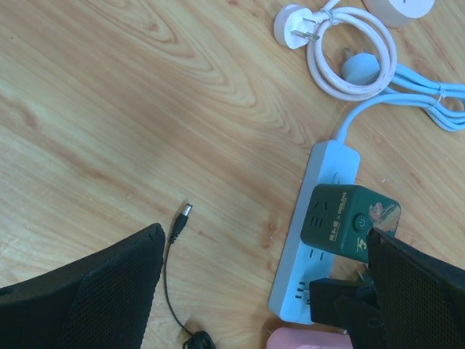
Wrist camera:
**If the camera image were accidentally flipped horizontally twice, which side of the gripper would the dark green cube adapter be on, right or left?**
right

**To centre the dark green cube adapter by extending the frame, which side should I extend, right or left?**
right

